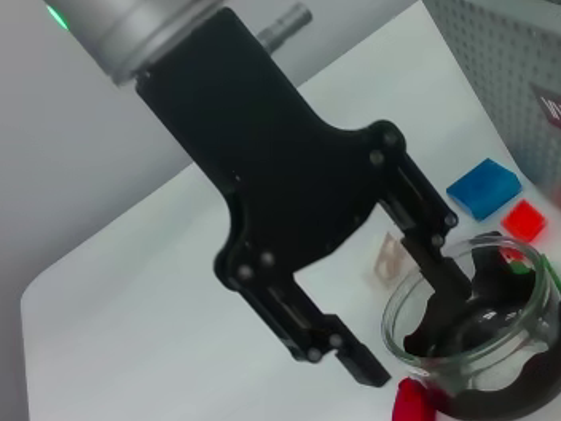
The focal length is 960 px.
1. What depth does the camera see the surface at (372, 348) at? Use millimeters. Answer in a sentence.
Seen from the camera, the surface at (372, 348) lies at a depth of 498 mm.
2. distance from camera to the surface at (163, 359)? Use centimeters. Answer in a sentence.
In camera coordinates, the surface at (163, 359) has a depth of 60.5 cm.
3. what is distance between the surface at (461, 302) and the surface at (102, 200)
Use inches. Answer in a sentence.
The estimated distance from the surface at (102, 200) to the surface at (461, 302) is 18.7 in.
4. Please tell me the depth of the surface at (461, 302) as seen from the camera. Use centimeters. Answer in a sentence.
The surface at (461, 302) has a depth from the camera of 44.0 cm.
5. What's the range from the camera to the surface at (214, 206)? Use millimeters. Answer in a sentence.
Seen from the camera, the surface at (214, 206) lies at a depth of 732 mm.
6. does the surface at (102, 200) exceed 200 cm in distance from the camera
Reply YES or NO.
NO
